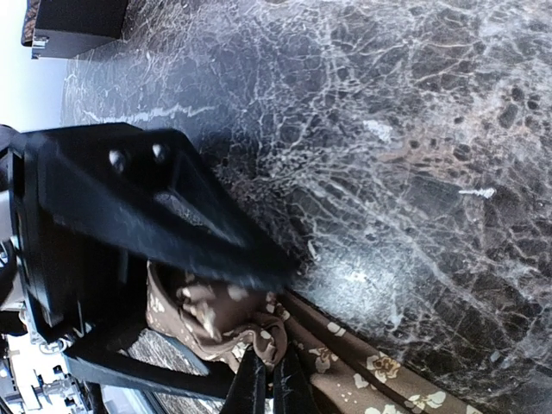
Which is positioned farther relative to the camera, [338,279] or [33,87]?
[33,87]

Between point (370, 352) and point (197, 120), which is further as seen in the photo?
point (197, 120)

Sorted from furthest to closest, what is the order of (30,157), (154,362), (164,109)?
(154,362) → (164,109) → (30,157)

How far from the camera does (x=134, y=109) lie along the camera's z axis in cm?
17.6

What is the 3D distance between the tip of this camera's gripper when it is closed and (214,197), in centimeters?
5.9

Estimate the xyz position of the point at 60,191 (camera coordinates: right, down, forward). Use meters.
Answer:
(-0.058, -0.005, 0.069)

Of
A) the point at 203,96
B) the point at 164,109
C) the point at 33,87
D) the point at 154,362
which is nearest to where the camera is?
the point at 203,96

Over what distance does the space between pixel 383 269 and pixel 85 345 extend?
0.12m

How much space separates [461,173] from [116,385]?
145 mm

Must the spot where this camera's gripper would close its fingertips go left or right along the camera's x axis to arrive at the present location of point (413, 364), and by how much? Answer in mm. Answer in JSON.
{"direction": "right", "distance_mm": 40}

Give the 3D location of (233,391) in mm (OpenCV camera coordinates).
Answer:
(-9, 47, 65)

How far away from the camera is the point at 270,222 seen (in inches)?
3.92

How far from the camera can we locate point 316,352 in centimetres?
8.2

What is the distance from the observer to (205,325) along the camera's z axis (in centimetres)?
9.2

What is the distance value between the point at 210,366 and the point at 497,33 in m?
0.15

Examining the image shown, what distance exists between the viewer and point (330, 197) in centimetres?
8.3

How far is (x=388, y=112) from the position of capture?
0.07m

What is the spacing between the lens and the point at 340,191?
0.263ft

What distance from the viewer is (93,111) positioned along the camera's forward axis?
0.849 feet

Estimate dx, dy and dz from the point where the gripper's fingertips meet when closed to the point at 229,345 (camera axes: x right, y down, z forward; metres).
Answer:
(-0.013, -0.005, -0.001)

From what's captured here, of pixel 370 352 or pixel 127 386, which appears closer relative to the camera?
pixel 370 352

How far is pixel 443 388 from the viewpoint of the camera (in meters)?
0.06

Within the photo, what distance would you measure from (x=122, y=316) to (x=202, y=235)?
0.09 meters

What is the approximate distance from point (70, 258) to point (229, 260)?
6.6cm

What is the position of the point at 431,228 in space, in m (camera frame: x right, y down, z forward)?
(0.039, 0.005, 0.063)

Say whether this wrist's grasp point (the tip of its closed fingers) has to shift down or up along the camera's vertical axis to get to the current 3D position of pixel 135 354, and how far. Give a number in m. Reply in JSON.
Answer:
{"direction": "down", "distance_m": 0.088}
